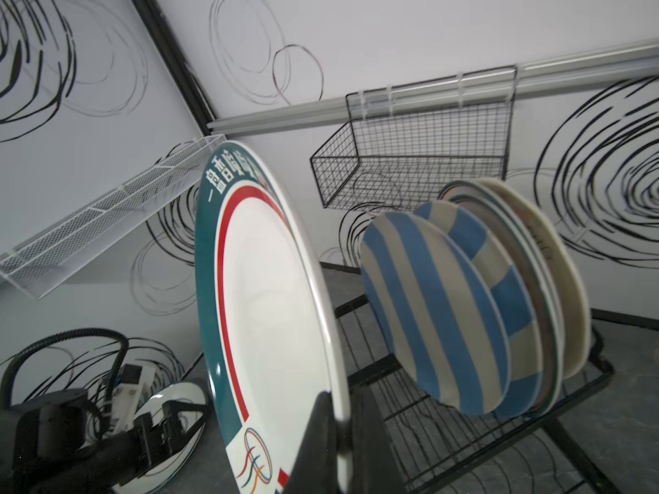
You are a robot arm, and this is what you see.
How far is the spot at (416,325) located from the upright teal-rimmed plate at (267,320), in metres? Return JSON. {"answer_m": 0.170}
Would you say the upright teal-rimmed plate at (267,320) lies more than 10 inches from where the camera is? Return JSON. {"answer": false}
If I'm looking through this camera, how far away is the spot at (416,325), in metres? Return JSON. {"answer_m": 0.284}
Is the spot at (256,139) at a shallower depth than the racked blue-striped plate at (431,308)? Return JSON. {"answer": false}
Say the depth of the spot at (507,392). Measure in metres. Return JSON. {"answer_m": 0.209}
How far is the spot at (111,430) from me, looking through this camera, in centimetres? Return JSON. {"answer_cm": 40.5}
